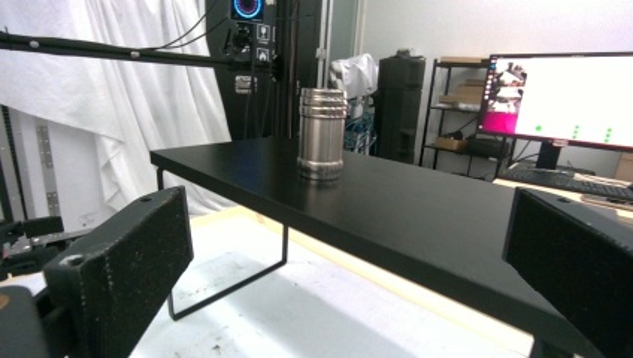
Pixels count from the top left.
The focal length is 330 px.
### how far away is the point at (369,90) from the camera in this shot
About 283cm.

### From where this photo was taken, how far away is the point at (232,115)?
Roughly 208cm.

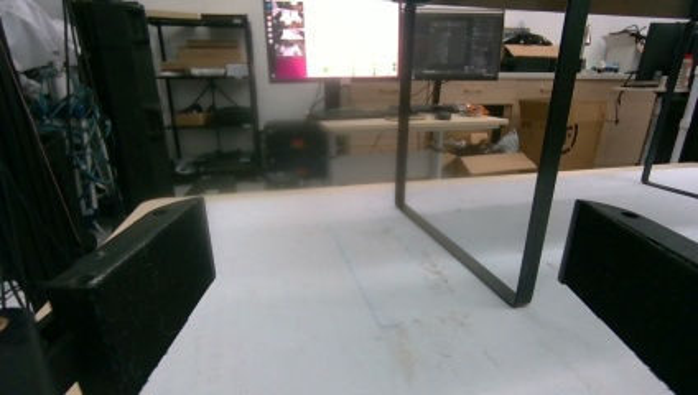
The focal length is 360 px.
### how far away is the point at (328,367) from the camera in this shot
About 18cm.

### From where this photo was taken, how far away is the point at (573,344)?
Roughly 19cm.

